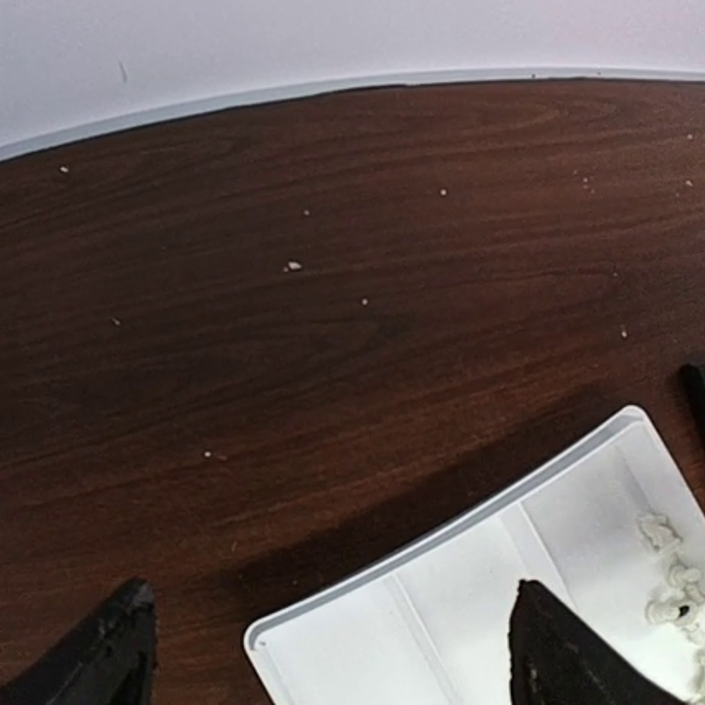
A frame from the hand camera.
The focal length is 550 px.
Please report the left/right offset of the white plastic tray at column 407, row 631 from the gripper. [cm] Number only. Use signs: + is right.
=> +4.1
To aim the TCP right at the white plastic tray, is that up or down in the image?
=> down
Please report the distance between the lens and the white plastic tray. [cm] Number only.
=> 27.5
